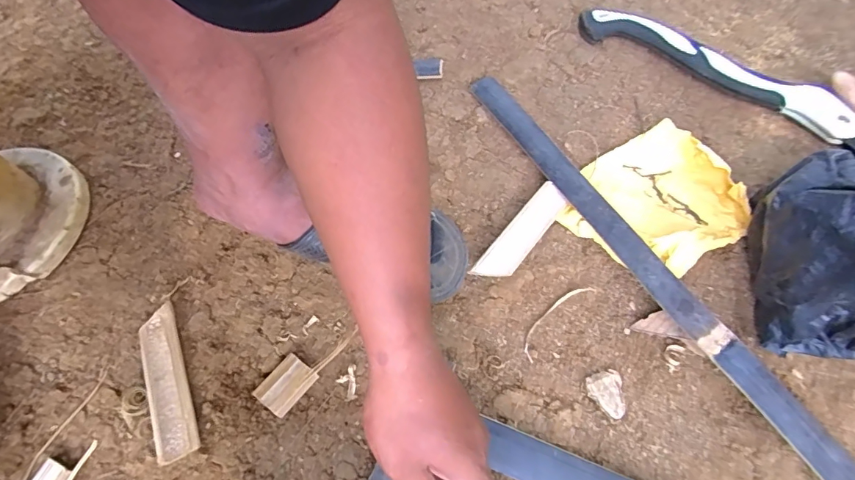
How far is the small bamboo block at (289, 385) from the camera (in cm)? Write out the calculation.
Edges: (305, 364), (265, 407)
Actual size ≈ 5.5 cm
Apparent size = √((305 - 265)² + (407 - 364)²) = 59 px
Focal length ≈ 450 px
Depth = focal length · actual size / apparent size = 450 · 5.5 / 59 = 41.9 cm
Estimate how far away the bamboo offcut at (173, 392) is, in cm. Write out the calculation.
Edges: (156, 310), (181, 459)
Actual size ≈ 14.2 cm
Apparent size = √((181 - 156)² + (459 - 310)²) = 151 px
Depth = focal length · actual size / apparent size = 450 · 14.2 / 151 = 42.3 cm
